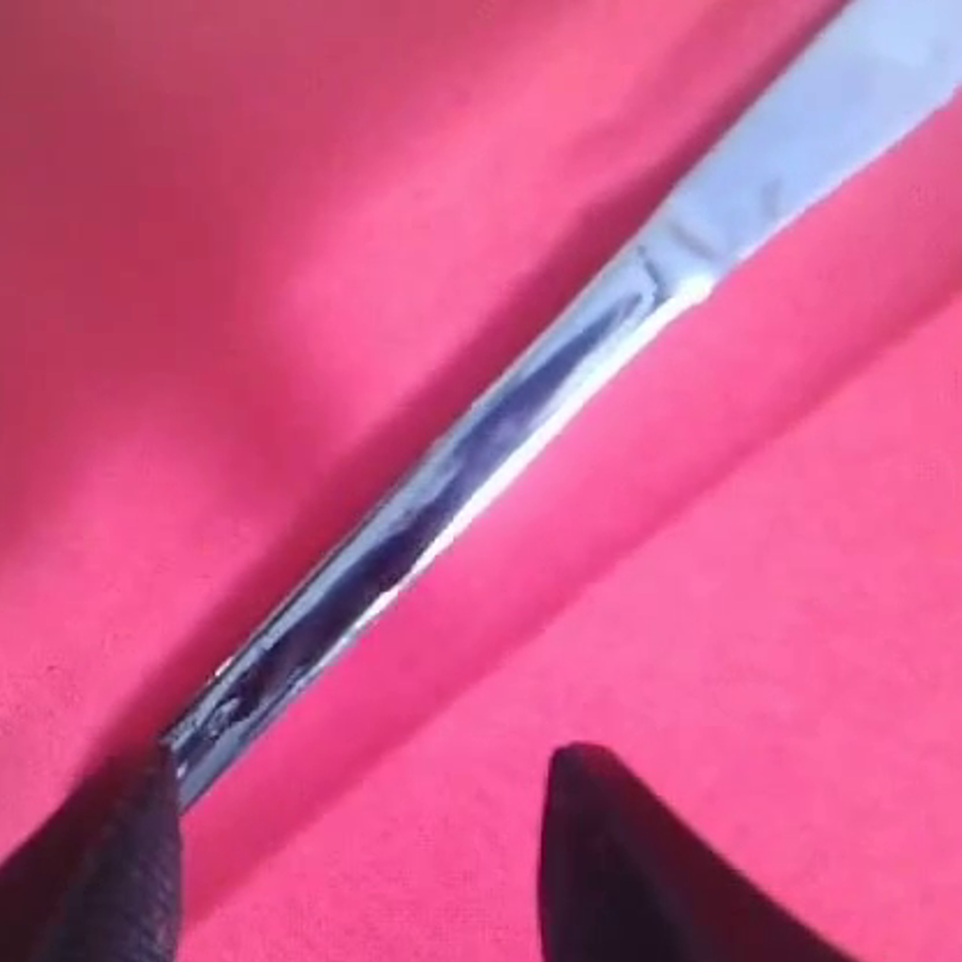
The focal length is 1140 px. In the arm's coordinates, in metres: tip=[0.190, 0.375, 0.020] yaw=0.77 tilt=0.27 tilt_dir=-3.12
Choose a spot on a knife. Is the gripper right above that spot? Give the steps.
Knife: pixel (500, 442)
Going straight down, the gripper lands at: (408, 733)
Gap right in the picture ~ 0.011 m
Gap up in the picture ~ 0.038 m
Picture right, in the arm's axes = (cos(yaw), sin(yaw)) = (cos(0.77), sin(0.77)) = (0.718, 0.696)
Picture up, in the arm's axes = (-sin(yaw), cos(yaw)) = (-0.696, 0.718)
Move = gap right * picture right + gap up * picture up = 0.011 * (0.718, 0.696) + 0.038 * (-0.696, 0.718) = (-0.019, 0.035) m
Target = tip + move = (0.190, 0.375) + (-0.019, 0.035) = (0.171, 0.410) m
Length of the move = sqrt((-0.019)**2 + 0.035**2) = 0.040 m
Lined up (within 0.02 m)? 0.040 >= 0.02, so no
